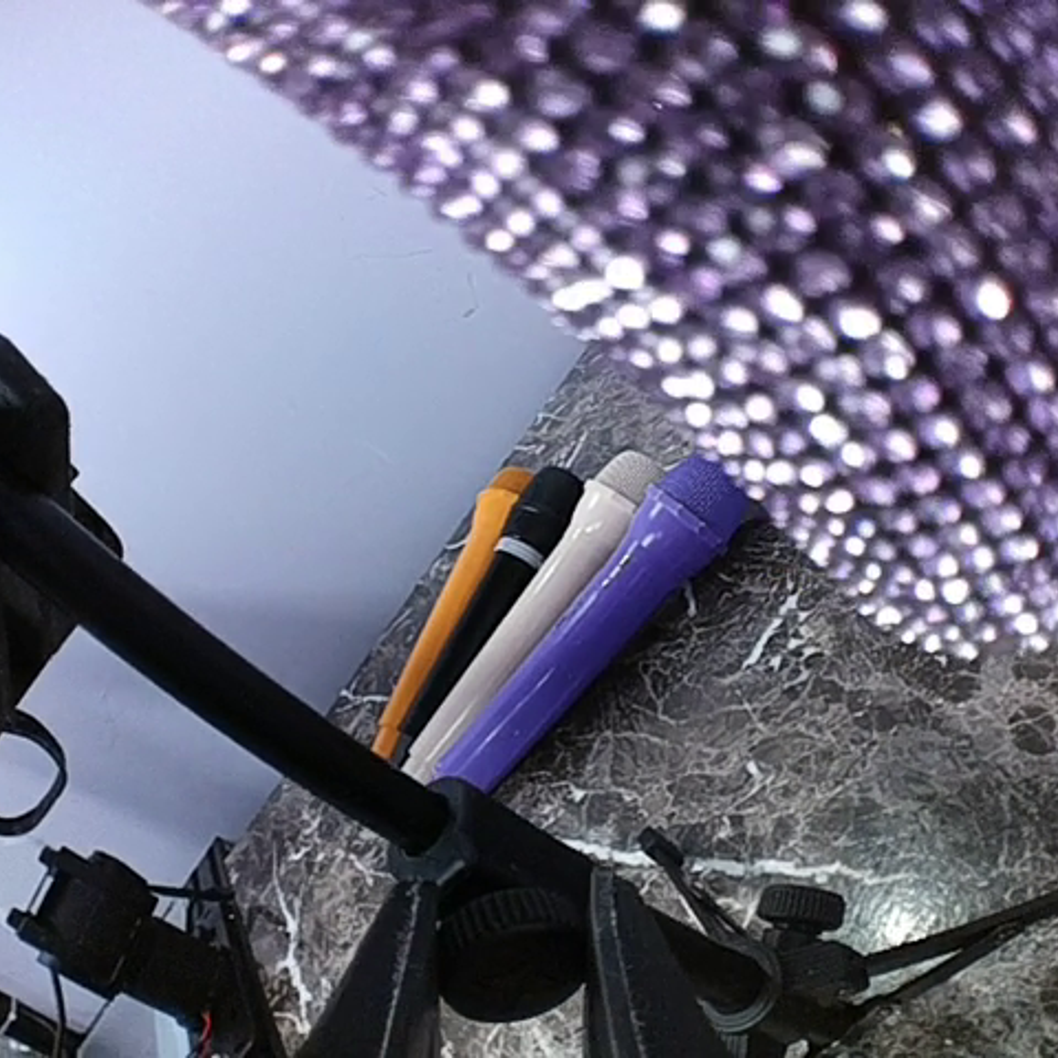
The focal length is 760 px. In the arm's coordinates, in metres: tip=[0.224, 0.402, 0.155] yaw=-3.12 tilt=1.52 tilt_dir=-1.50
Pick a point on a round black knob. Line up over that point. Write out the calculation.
Round black knob: pixel (536, 964)
Going straight down, the gripper lands at: (511, 913)
Error right in the picture ≈ 0.013 m
Error up in the picture ≈ -0.016 m
Picture right, in the arm's axes = (cos(yaw), sin(yaw)) = (cos(-3.12), sin(-3.12)) = (-1.000, -0.022)
Picture up, in the arm's axes = (-sin(yaw), cos(yaw)) = (0.022, -1.000)
Move = error right × picture right + error up × picture up = 0.013 × (-1.000, -0.022) + (-0.016) × (0.022, -1.000) = (-0.013, 0.016) m
New position = tip + move = (0.224, 0.402) + (-0.013, 0.016) = (0.211, 0.418) m
Distance to move = √((-0.013)² + 0.016²) = 0.021 m
Lined up before moving (within 0.02 m)? 0.021 ≥ 0.02, so no
